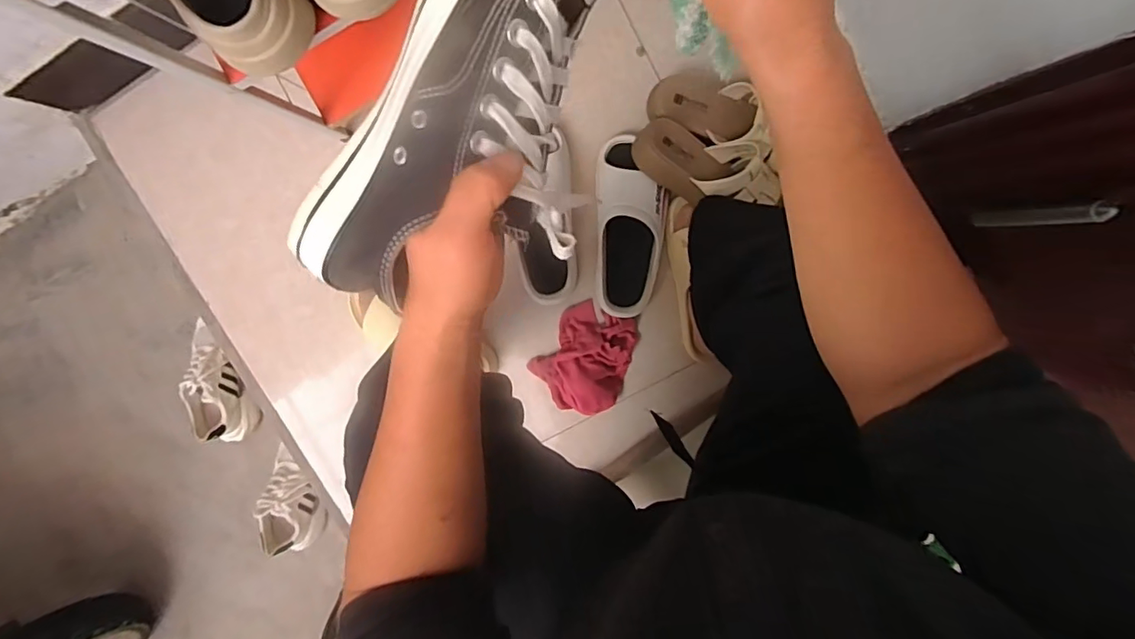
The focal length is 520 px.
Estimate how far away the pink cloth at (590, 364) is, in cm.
79.9
